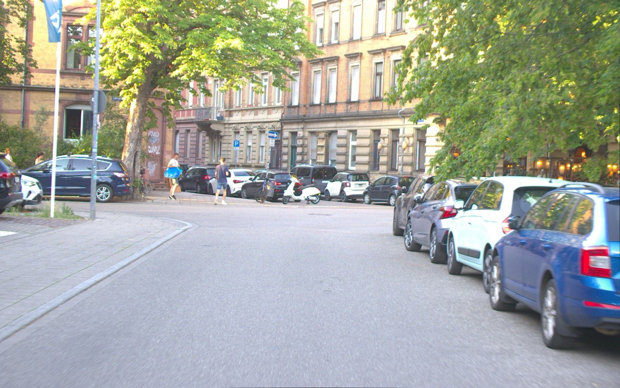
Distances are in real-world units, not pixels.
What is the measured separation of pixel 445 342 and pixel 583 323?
1348mm

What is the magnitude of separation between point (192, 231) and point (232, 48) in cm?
1481

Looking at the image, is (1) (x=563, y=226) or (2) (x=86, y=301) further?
(2) (x=86, y=301)

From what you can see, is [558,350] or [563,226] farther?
[563,226]

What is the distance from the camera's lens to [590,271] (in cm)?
920

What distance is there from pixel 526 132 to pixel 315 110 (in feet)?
167

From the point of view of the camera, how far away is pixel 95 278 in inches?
578

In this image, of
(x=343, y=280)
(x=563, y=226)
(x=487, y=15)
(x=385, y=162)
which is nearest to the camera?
(x=563, y=226)

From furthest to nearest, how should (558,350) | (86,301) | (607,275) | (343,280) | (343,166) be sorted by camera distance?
(343,166) → (343,280) → (86,301) → (558,350) → (607,275)

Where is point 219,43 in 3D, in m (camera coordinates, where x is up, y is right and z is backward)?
(5.25, -3.18, -39.78)

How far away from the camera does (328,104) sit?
66.8m

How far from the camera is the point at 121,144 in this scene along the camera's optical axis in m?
44.5

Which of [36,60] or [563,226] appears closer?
[563,226]

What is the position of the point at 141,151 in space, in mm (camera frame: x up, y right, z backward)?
(1449, -6343, -42079)

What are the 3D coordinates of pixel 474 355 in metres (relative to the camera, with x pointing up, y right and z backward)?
(-1.41, 1.43, -9.47)

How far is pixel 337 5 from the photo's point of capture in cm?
6590

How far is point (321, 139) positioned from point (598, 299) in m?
59.2

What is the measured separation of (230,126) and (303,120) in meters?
11.8

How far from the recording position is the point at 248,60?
1602 inches

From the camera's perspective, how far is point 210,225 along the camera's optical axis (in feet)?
92.4

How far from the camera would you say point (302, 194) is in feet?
159

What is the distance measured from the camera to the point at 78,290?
13.4 meters

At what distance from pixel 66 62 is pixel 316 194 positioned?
529 inches
